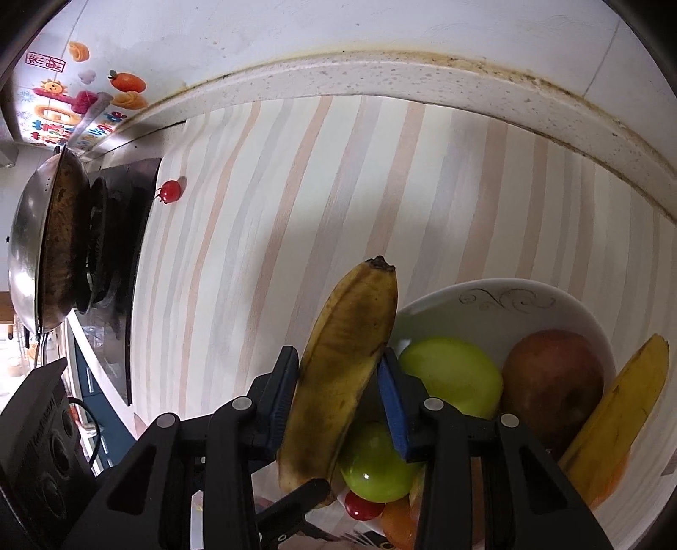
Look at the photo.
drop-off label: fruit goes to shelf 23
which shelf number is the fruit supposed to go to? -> The fruit goes to shelf 23.
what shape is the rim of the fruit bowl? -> The bowl's rim is round.
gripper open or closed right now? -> Partly open, banana between the jaws.
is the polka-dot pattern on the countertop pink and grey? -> It's stripes, not polka dots.
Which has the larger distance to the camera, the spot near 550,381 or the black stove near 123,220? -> The black stove
